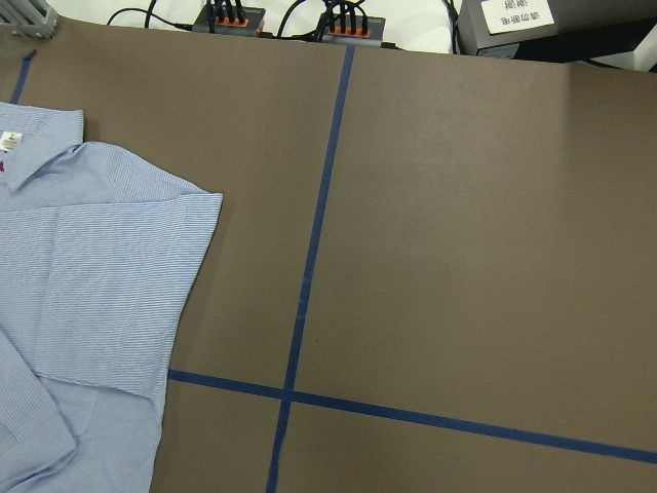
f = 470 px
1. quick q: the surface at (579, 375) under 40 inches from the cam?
Yes.
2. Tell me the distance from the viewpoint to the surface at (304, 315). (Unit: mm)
488 millimeters.
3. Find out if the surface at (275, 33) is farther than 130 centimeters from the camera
No.
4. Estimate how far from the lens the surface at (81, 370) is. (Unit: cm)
49.0 centimeters.
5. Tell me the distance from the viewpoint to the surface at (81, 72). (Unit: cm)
58.3 centimeters.
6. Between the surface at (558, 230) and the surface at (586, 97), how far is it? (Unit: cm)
15.7 centimeters.
